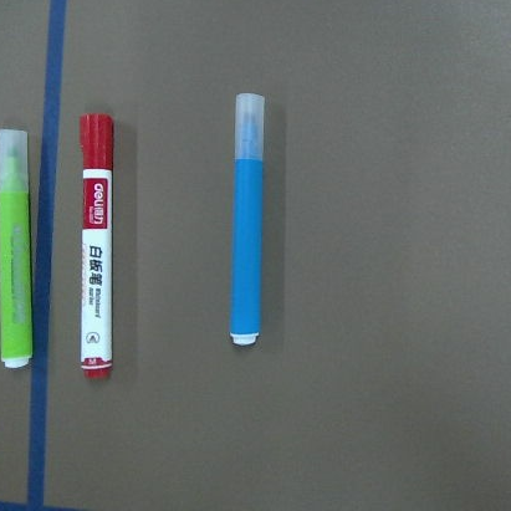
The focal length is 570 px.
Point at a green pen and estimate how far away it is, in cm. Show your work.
Position in the image: (11, 141)
Endpoints: (12, 129), (16, 367)
Apparent size = √((16 - 12)² + (367 - 129)²) = 238 px
Actual size ≈ 13.3 cm
Depth = focal length · actual size / apparent size = 570 · 13.3 / 238 = 31.9 cm
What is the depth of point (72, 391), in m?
0.324
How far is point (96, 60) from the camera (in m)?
0.332
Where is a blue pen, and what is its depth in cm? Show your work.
Position in the image: (249, 128)
Endpoints: (244, 345), (250, 94)
Apparent size = √((250 - 244)² + (345 - 94)²) = 251 px
Actual size ≈ 13.4 cm
Depth = focal length · actual size / apparent size = 570 · 13.4 / 251 = 30.4 cm
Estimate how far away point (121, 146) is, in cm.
32.8
